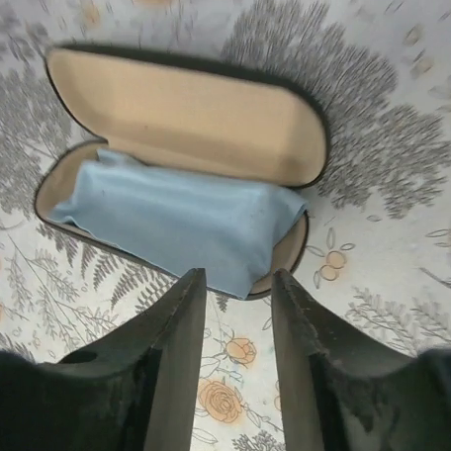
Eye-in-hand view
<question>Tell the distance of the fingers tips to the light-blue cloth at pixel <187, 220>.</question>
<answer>The distance from the fingertips to the light-blue cloth at pixel <187, 220> is 87 mm.</answer>
